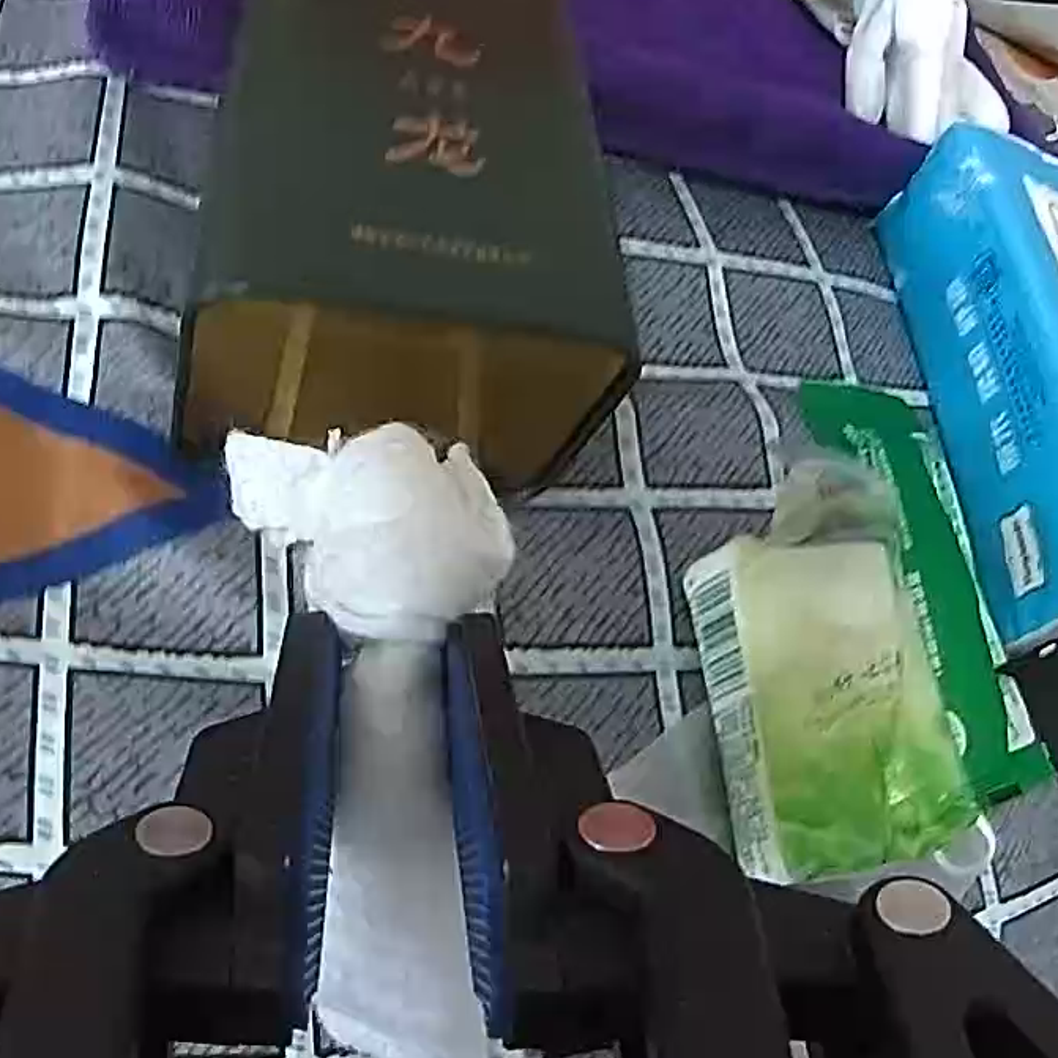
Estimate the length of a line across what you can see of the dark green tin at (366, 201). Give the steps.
Real size ≈ 7.5 cm
Opposite edges: (204, 179), (616, 235)
Apparent size = √((616 − 204)² + (235 − 179)²) = 416 px
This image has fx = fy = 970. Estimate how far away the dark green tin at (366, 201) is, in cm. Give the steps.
Distance = focal length × real size / apparent size = 970 × 7.5 / 416 = 17.5 cm
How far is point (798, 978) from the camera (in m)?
0.062
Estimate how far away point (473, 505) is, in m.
0.123
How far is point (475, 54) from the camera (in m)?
0.193
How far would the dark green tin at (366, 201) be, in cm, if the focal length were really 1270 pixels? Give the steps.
Distance = focal length × real size / apparent size = 1270 × 7.5 / 416 = 22.9 cm
